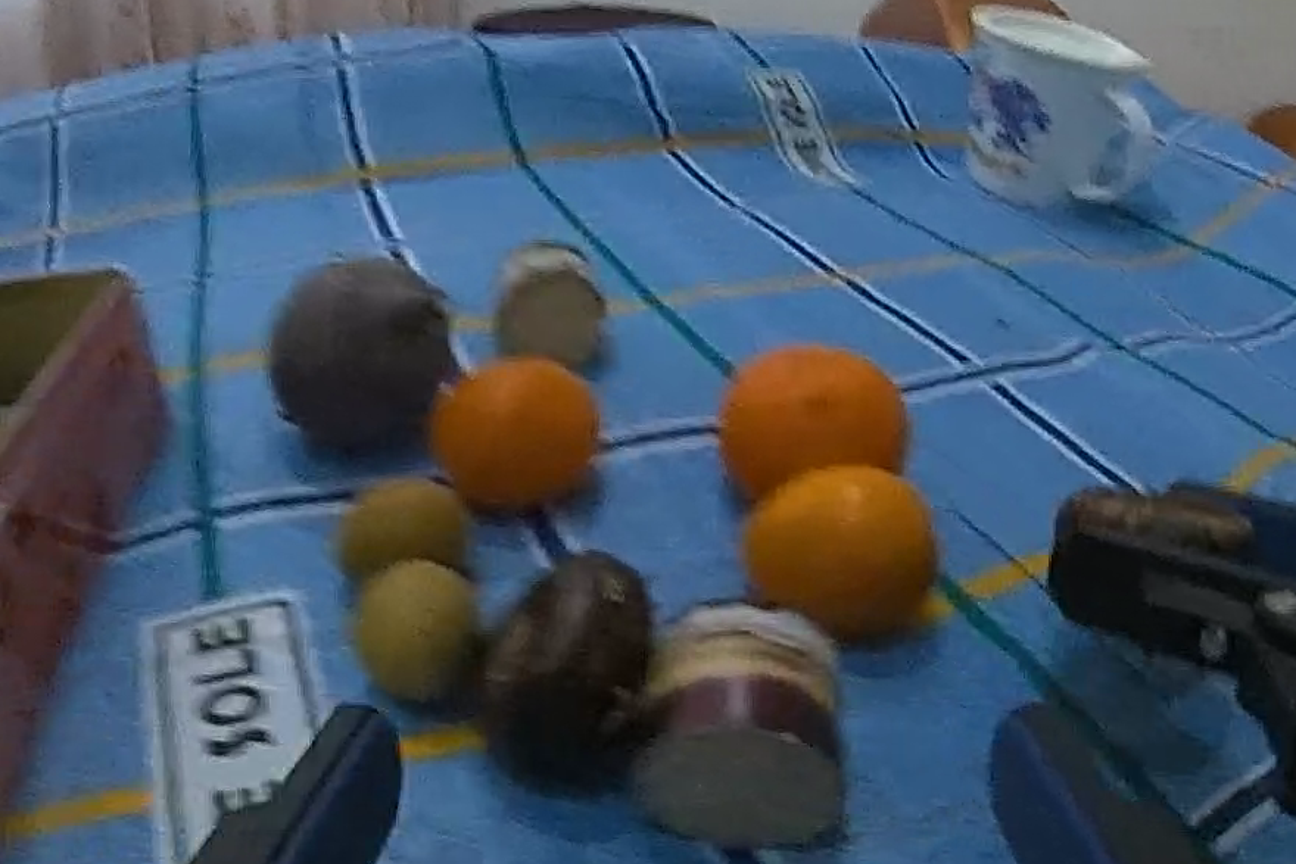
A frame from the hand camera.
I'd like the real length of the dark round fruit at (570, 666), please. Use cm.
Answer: 4.1 centimeters.
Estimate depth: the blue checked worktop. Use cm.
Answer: 33.0 centimeters.
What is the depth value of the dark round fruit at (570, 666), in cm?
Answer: 13.7 centimeters.
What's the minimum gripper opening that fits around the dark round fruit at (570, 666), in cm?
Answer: 2.7 centimeters.
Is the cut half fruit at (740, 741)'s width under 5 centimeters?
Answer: Yep.
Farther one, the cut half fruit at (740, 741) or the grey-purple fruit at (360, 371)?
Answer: The grey-purple fruit.
